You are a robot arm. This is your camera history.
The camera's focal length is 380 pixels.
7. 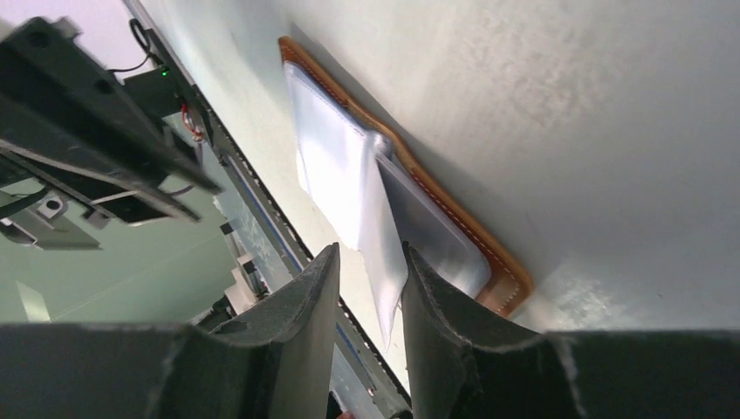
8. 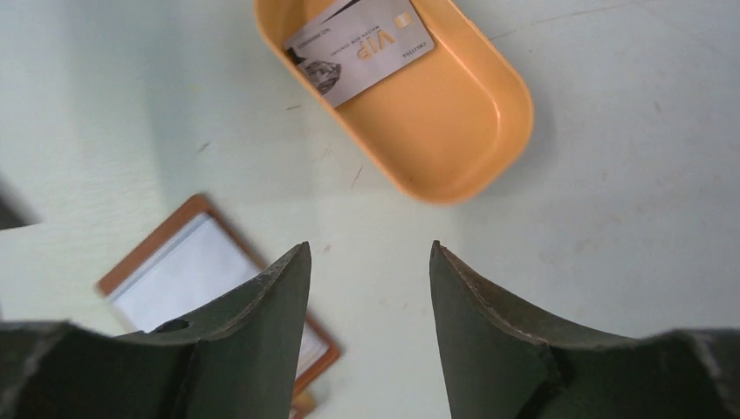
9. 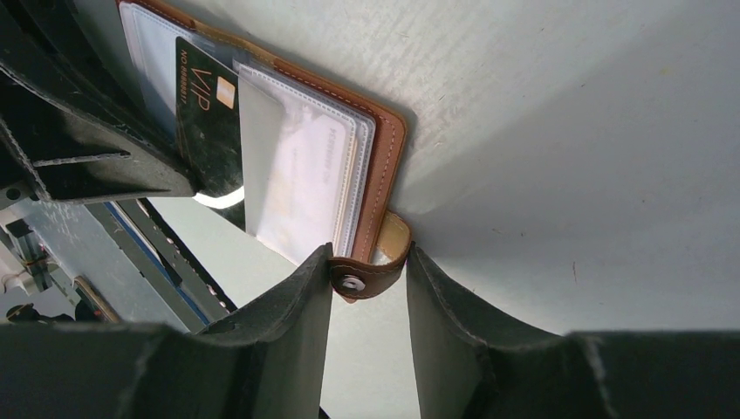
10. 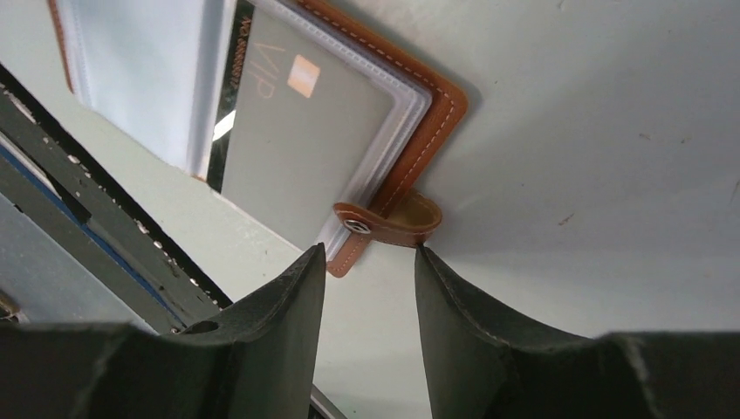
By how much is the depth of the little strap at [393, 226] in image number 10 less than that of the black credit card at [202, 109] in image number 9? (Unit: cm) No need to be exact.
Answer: 3
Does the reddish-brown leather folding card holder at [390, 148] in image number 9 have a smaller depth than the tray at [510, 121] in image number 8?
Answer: yes
